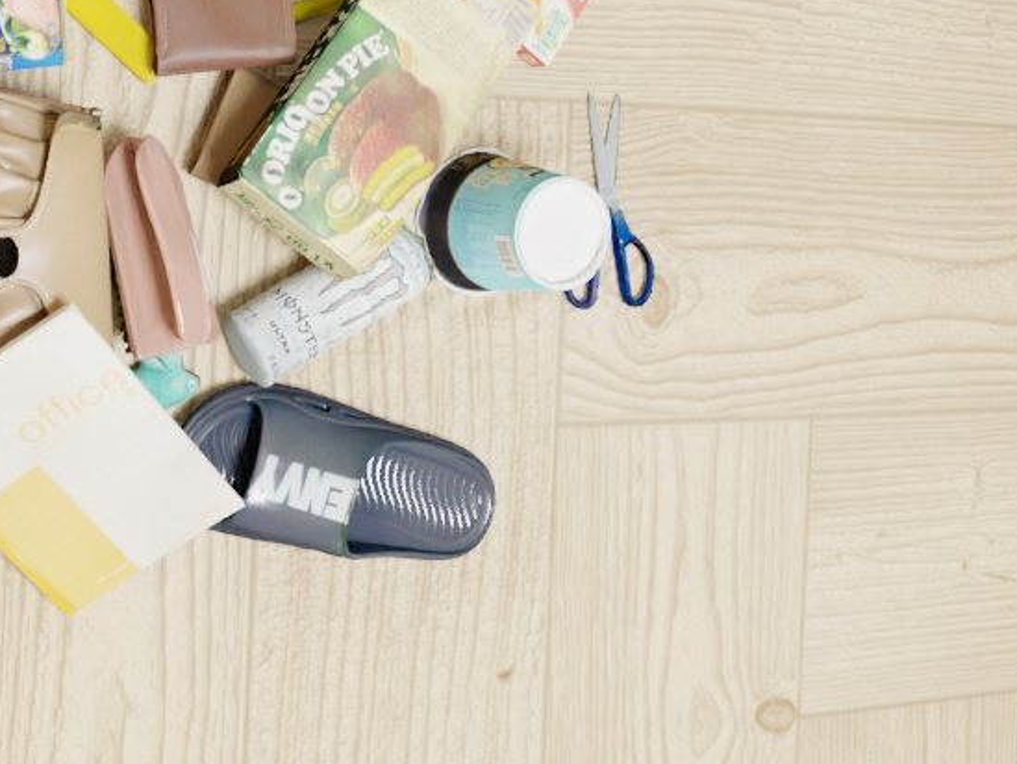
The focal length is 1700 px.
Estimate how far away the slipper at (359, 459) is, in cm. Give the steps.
Opposite edges: (183, 429), (494, 489)
True size parallel to the image plane: about 22.2 cm
Apparent size = sqrt((494 - 183)^2 + (489 - 429)^2) = 317 px
Depth = focal length * true size / apparent size = 1700 * 22.2 / 317 = 119.1 cm
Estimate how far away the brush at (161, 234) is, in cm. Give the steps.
Opposite edges: (136, 138), (175, 352)
True size parallel to the image plane: about 14.4 cm
Apparent size = sqrt((175 - 136)^2 + (352 - 138)^2) = 218 px
Depth = focal length * true size / apparent size = 1700 * 14.4 / 218 = 112.3 cm
